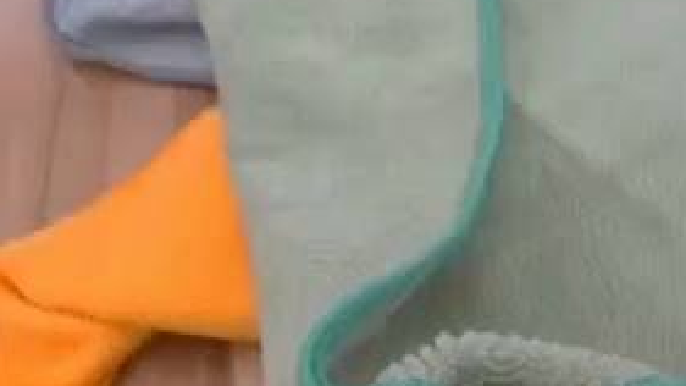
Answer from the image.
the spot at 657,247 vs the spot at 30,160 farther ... the spot at 30,160
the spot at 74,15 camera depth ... 33.0 cm
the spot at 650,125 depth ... 24.7 cm
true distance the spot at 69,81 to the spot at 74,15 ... 2.6 cm
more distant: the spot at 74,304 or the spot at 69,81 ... the spot at 69,81
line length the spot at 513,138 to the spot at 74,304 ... 14.5 cm
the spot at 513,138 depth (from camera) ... 25.1 cm
